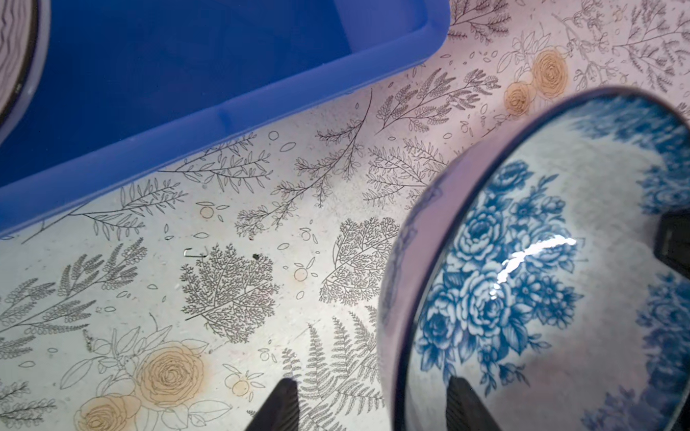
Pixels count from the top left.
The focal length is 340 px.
Query: Next, the distance between the surface at (566, 232) and the surface at (537, 60). Report lengths in centimeters.
Result: approx. 21.1 cm
Query: Measure the surface at (661, 368) to the surface at (307, 416), straight line. Report lengths in centimeters.
Result: approx. 22.0 cm
Query: Let me know the depth of the surface at (307, 416). Report lengths in centimeters.
Result: approx. 26.1 cm
Query: I need the actual distance from the surface at (31, 1) to the surface at (139, 60), not the on-screen one. Report lengths in centimeters.
Result: approx. 5.7 cm
